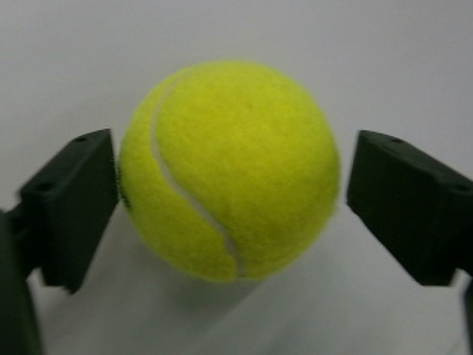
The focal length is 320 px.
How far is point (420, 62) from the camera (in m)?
0.174
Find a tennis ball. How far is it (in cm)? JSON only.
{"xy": [229, 157], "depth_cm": 8.2}
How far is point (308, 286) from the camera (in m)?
0.129
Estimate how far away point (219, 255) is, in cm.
8.7
